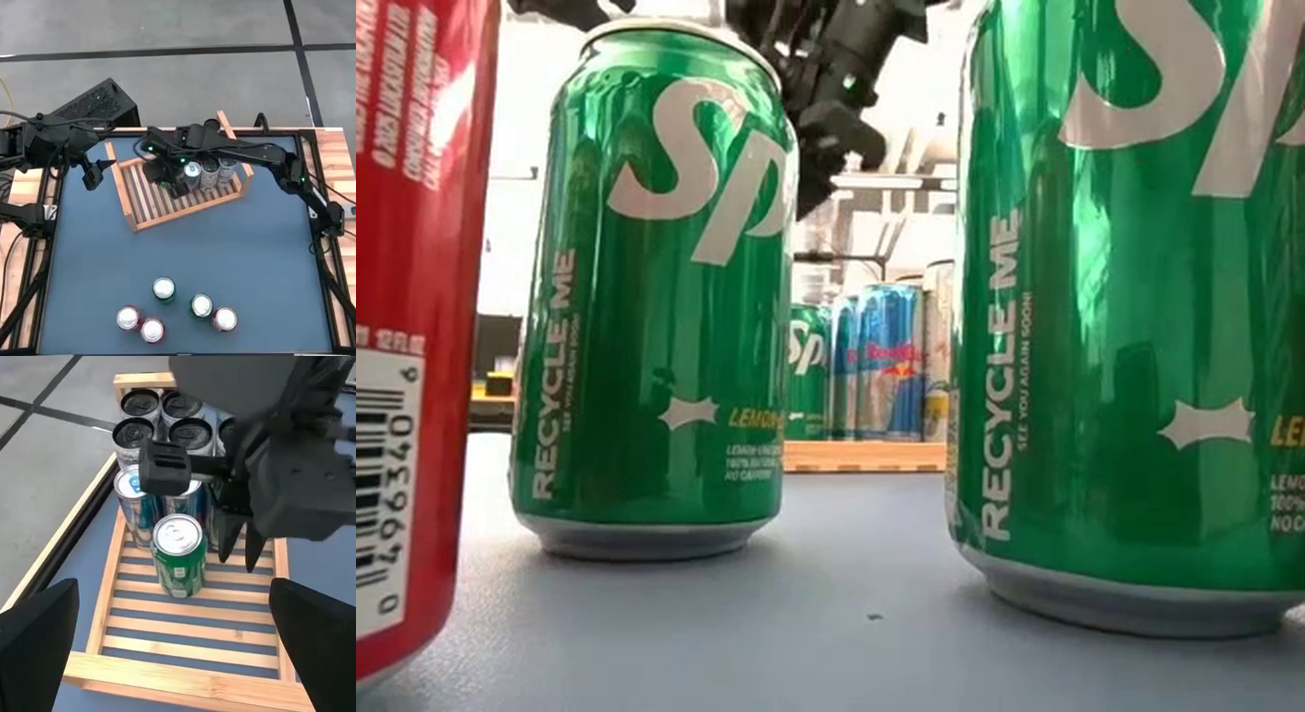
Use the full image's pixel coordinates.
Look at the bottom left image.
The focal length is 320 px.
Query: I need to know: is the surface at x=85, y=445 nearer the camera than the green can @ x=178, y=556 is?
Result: nope
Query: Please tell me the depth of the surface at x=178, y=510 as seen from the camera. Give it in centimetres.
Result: approx. 39.5 centimetres
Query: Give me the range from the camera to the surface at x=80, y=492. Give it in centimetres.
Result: approx. 165.8 centimetres
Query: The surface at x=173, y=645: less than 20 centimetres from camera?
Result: nope
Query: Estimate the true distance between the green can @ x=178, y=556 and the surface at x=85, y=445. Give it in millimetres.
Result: approx. 1675 millimetres
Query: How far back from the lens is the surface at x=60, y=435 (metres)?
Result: approx. 1.901 metres
